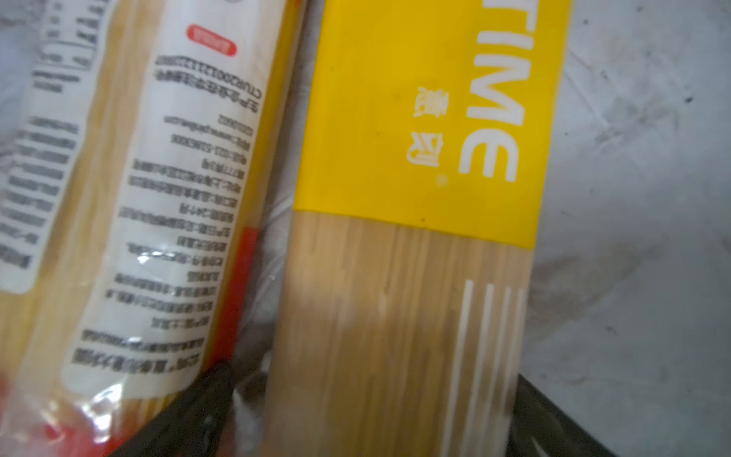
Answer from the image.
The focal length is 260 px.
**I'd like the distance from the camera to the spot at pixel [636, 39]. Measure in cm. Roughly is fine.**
10 centimetres

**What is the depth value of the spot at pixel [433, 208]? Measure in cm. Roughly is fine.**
7 centimetres

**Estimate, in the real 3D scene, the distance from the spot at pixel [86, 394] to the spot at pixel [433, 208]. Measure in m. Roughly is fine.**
0.10 metres

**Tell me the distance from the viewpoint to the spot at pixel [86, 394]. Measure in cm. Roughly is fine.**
6 centimetres

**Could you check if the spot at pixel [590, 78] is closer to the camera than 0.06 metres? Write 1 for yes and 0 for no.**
0

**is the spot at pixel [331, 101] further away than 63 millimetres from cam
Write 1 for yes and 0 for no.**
1

